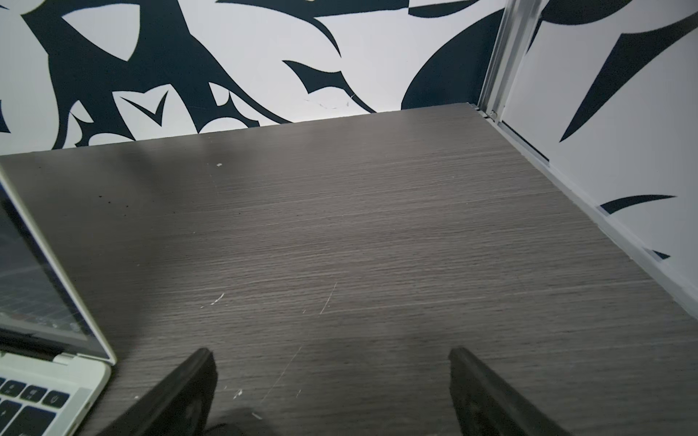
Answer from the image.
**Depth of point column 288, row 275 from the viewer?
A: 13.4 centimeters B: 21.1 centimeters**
B

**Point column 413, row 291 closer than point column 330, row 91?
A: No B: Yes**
B

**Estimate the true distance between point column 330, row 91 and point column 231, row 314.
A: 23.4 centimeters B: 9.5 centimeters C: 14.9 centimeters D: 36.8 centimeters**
D

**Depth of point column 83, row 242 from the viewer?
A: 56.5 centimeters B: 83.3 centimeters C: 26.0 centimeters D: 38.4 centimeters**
C

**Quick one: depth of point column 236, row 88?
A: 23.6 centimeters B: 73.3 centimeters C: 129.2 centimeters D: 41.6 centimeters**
D

